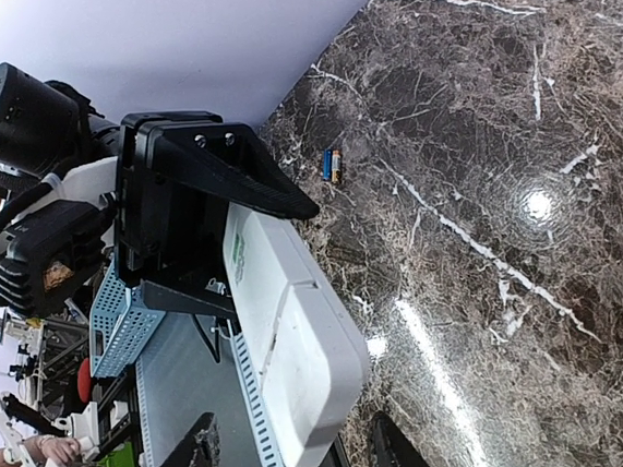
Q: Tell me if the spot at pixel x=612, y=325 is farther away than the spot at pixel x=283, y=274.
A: Yep.
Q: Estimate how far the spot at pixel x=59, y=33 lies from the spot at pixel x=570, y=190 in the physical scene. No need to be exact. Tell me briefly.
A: Roughly 66 cm.
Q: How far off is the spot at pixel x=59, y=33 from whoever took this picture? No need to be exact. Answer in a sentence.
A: It's roughly 42 cm from the lens.
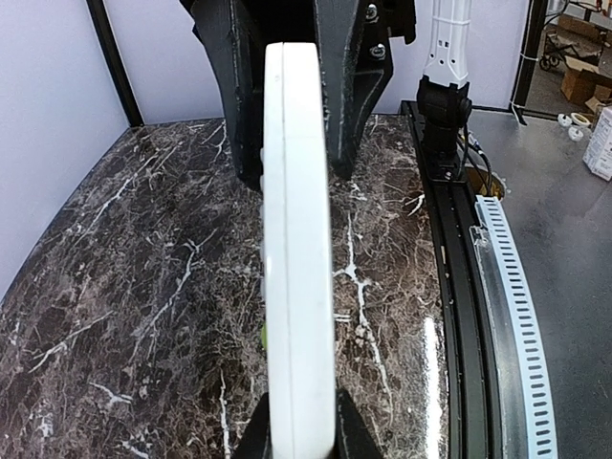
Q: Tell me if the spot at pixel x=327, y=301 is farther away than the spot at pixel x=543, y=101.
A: Nope.
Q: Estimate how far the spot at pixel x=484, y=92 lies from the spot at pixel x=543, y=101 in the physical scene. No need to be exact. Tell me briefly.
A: Roughly 252 cm.
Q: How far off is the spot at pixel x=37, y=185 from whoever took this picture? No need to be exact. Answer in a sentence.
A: It's roughly 53 cm from the lens.
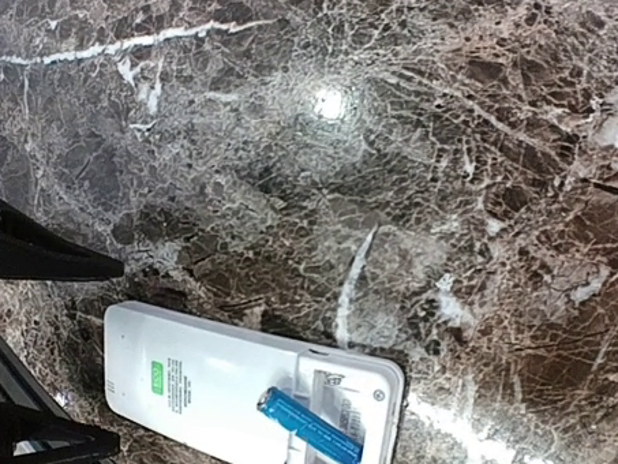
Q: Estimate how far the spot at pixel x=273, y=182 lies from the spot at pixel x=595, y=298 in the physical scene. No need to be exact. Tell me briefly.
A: Roughly 12 cm.
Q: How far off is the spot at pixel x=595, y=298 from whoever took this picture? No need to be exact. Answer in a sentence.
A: It's roughly 13 cm from the lens.
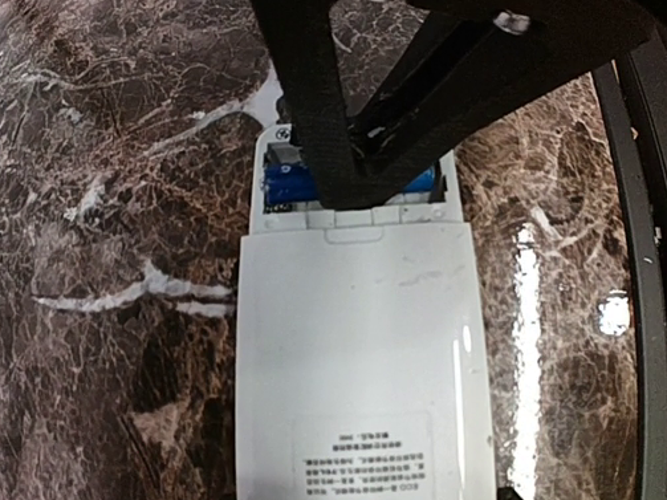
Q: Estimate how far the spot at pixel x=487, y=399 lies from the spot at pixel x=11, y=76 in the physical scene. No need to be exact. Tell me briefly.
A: Roughly 25 cm.
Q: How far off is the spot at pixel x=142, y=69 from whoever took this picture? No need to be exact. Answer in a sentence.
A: It's roughly 16 cm from the lens.
